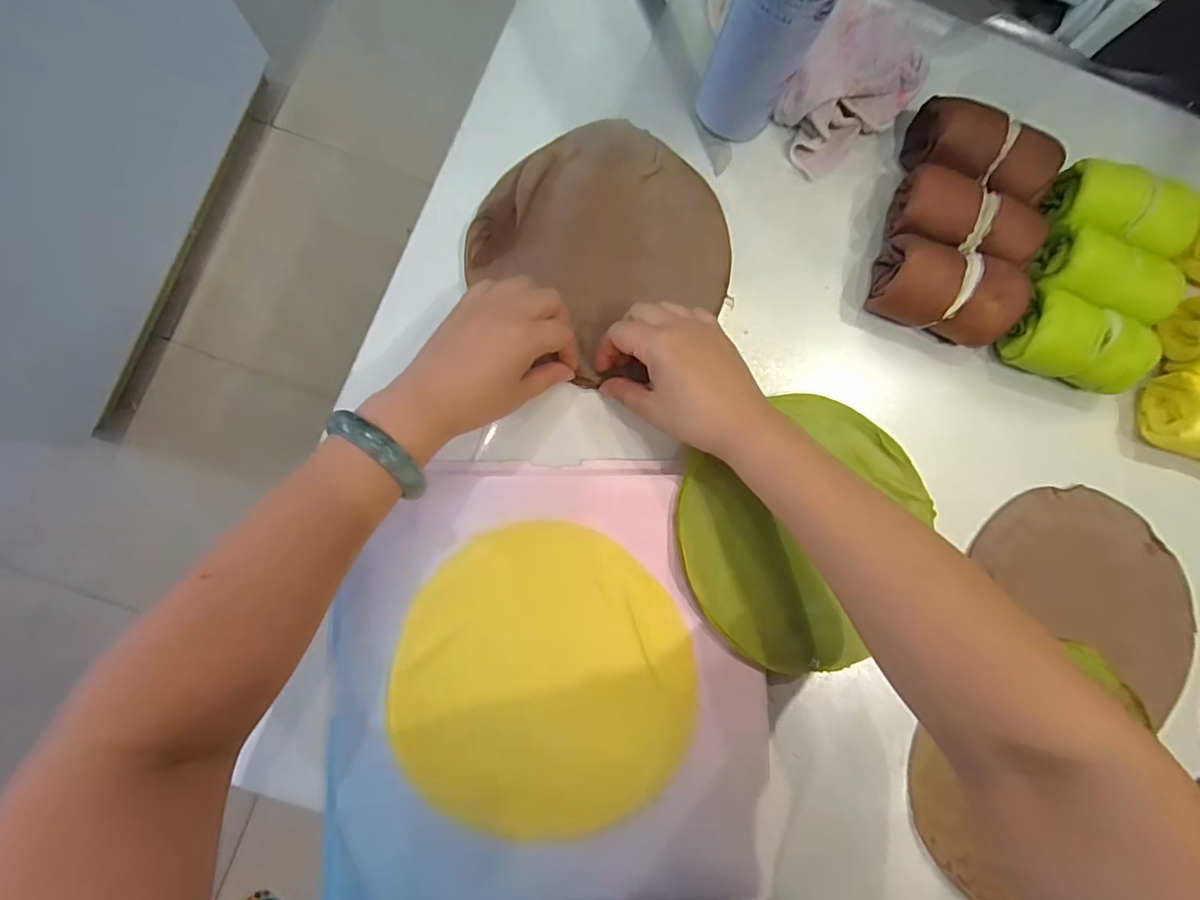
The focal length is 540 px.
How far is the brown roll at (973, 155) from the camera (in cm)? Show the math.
Opposite edges: (908, 124), (1062, 167)
Real size ≈ 13.1 cm
Size in the image = sqrt((1062 - 908)^2 + (167 - 124)^2) = 160 px
Distance = focal length * real size / size in the image = 540 * 13.1 / 160 = 44.2 cm
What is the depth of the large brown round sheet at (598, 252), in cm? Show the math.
Opposite edges: (532, 152), (715, 315)
Real size ≈ 19.9 cm
Size in the image = sqrt((715 - 532)^2 + (315 - 152)^2) = 245 px
Distance = focal length * real size / size in the image = 540 * 19.9 / 245 = 43.9 cm
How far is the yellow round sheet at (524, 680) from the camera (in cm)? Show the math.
Opposite edges: (542, 520), (542, 840)
Real size ≈ 22.4 cm
Size in the image = 840 - 520 = 320 px
Distance = focal length * real size / size in the image = 540 * 22.4 / 320 = 37.8 cm
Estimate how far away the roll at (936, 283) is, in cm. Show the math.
Opposite edges: (872, 268), (1026, 311)
Real size ≈ 12.7 cm
Size in the image = sqrt((1026 - 872)^2 + (311 - 268)^2) = 160 px
Distance = focal length * real size / size in the image = 540 * 12.7 / 160 = 42.9 cm
